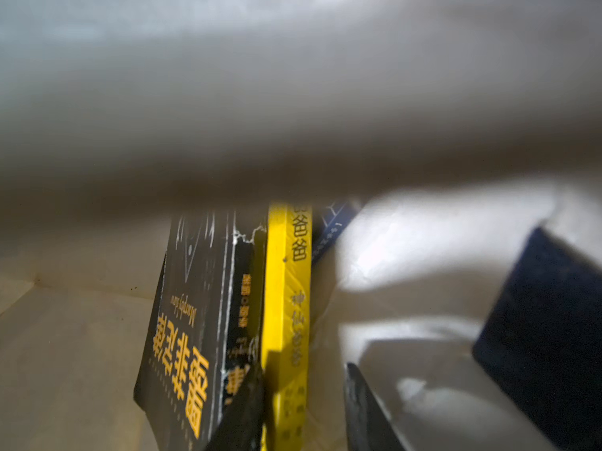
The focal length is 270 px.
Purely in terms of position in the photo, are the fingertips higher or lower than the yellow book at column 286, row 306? In the photo, the fingertips appear lower than the yellow book at column 286, row 306.
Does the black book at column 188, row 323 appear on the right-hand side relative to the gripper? No
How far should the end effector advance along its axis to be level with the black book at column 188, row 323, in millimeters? 38 millimeters.
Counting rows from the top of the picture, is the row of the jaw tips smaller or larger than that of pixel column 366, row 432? The row number is smaller for the jaw tips.
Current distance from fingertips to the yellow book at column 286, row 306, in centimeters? Around 2.4 centimeters, I'd say.
